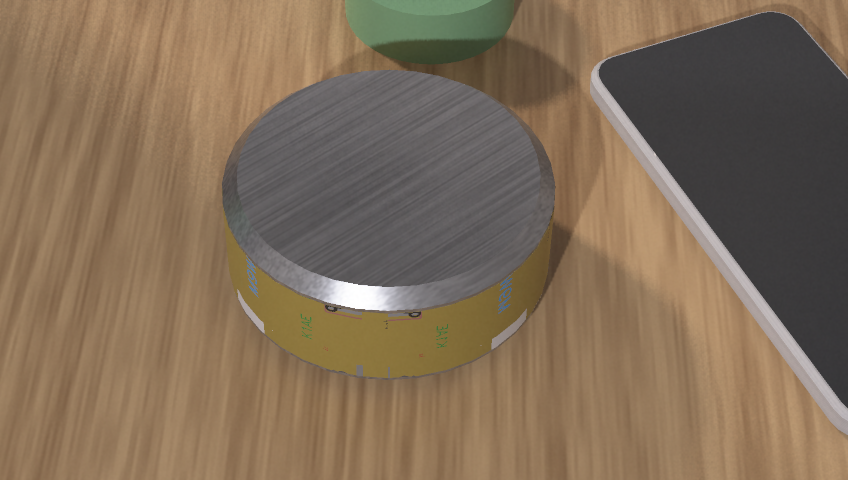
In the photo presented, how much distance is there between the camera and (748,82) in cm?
50.8

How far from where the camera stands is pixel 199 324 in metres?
0.455

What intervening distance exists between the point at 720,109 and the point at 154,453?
0.190m

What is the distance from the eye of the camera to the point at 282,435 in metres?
0.431

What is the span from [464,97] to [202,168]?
0.081m

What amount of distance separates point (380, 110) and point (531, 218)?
0.176 ft

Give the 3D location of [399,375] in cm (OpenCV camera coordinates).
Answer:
(-0.6, 3.4, 43.7)

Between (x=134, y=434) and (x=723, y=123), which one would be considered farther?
(x=723, y=123)

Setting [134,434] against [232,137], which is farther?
[232,137]

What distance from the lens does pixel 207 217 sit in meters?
0.480

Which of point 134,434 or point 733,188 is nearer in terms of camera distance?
point 134,434

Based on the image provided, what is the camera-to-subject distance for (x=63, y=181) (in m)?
0.488

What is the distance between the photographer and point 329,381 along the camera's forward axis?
0.443m

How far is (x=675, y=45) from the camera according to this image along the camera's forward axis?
518 mm

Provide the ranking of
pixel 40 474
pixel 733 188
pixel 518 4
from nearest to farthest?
pixel 40 474 → pixel 733 188 → pixel 518 4

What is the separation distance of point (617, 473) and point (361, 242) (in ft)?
0.275

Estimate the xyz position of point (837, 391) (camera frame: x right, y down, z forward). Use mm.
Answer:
(102, 37, 432)

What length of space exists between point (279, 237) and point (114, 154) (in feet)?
0.292

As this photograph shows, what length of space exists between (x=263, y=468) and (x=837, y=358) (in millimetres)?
146

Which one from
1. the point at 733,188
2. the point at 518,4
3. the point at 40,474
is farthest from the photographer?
the point at 518,4

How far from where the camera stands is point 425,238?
429 mm

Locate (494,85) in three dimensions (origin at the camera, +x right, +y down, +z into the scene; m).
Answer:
(0.021, -0.046, 0.518)

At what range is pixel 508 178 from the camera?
0.443 metres
